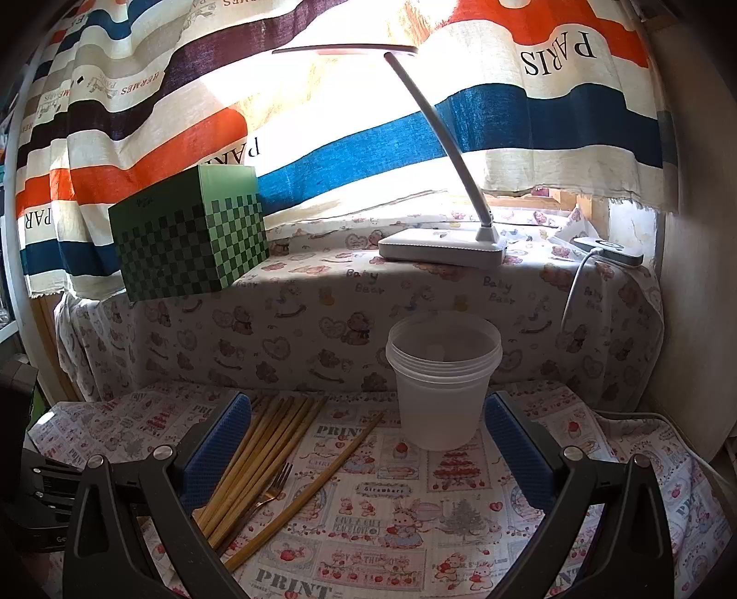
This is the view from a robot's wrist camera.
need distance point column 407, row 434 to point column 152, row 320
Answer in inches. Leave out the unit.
14.3
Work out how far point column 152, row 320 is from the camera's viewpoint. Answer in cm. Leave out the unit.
31.4
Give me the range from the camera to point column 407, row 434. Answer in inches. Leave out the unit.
9.8
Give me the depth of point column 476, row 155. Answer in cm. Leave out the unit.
23.2
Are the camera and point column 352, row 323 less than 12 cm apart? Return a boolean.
False
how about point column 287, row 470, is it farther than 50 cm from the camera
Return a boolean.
False
